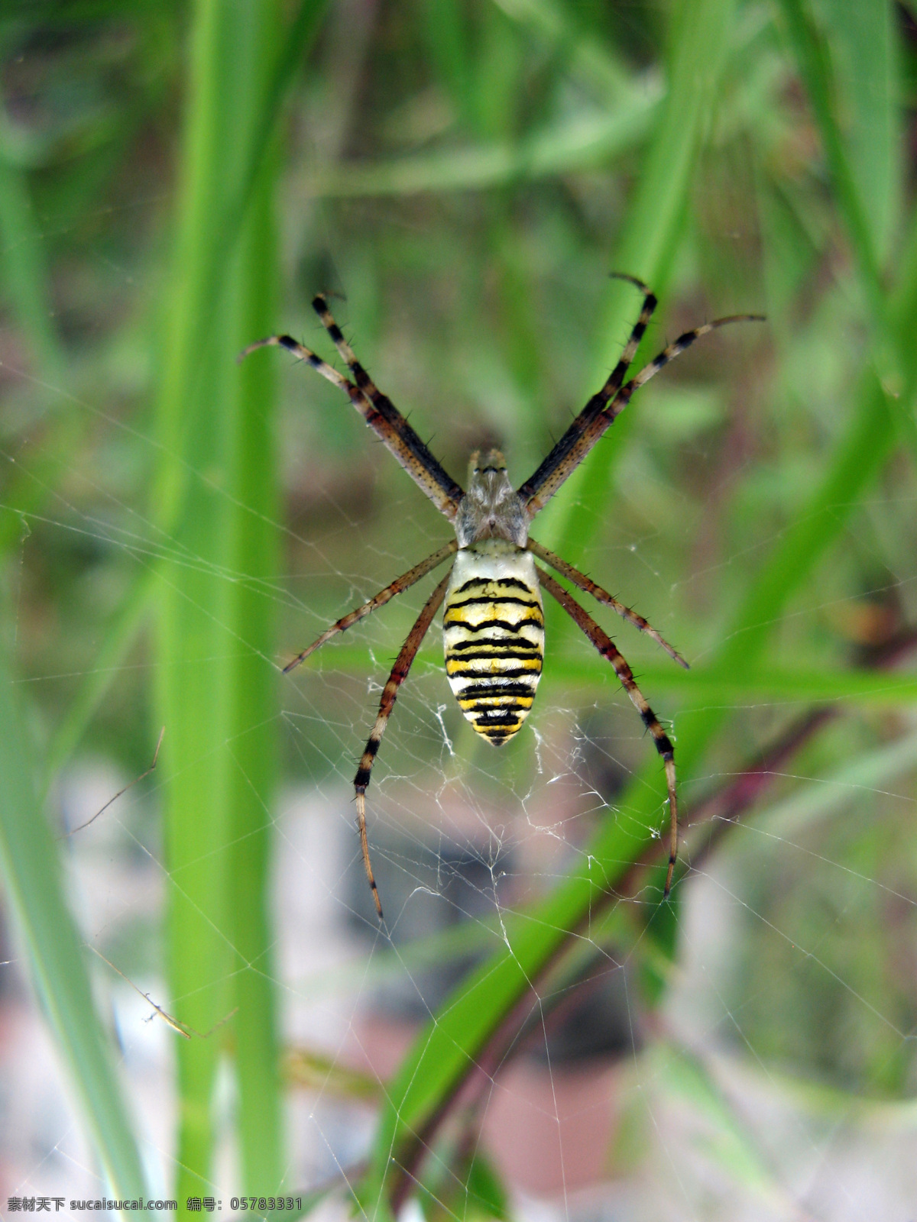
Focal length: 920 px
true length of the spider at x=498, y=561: 0.042 m
